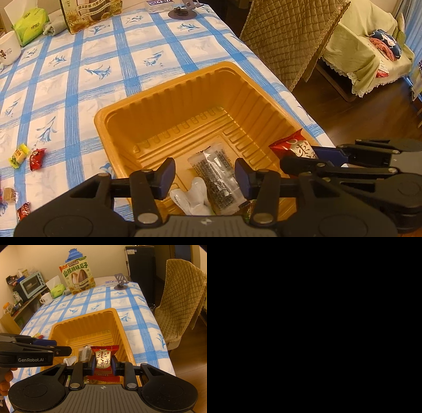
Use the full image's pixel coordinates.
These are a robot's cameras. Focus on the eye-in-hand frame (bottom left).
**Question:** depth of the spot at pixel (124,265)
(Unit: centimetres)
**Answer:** Close to 100.3 cm.

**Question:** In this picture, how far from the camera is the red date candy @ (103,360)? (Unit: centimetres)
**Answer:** I'd say 13.2 cm.

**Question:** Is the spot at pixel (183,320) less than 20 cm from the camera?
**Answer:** Nope

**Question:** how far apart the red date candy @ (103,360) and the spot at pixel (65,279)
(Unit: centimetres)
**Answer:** I'd say 61.9 cm.

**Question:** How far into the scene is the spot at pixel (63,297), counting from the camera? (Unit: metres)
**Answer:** Its depth is about 0.668 m.

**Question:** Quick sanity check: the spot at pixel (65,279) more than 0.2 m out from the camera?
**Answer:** Yep

